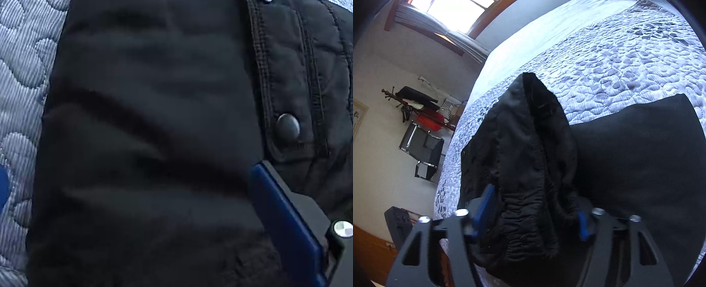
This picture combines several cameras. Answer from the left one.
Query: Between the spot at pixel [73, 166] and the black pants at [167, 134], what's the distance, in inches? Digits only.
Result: 1.9
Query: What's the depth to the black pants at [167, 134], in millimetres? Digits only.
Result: 152
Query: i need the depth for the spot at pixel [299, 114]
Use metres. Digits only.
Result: 0.186
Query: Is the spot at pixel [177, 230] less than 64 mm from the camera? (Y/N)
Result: N
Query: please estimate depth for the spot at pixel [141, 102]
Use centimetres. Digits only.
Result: 15.2
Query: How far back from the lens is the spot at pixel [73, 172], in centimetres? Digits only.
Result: 13.8
